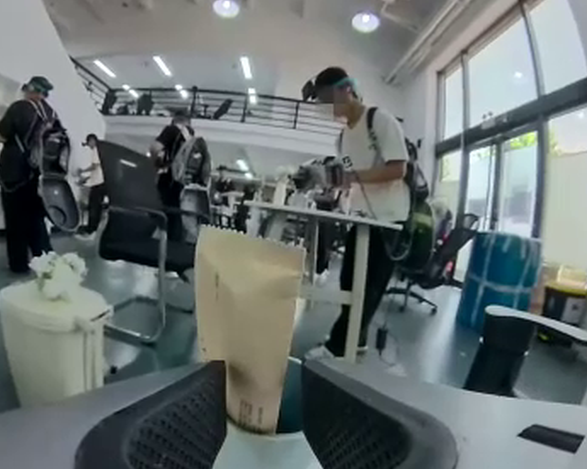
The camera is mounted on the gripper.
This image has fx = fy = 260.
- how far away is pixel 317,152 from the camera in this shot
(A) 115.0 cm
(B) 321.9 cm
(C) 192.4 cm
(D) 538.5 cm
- D
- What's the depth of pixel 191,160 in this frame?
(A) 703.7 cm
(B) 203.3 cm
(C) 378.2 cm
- B
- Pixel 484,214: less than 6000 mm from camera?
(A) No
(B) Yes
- B
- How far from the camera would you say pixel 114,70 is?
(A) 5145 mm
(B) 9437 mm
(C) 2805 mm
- A
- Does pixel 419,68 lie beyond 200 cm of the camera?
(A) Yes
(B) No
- A
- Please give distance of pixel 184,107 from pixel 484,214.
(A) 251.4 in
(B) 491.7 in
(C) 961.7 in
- A
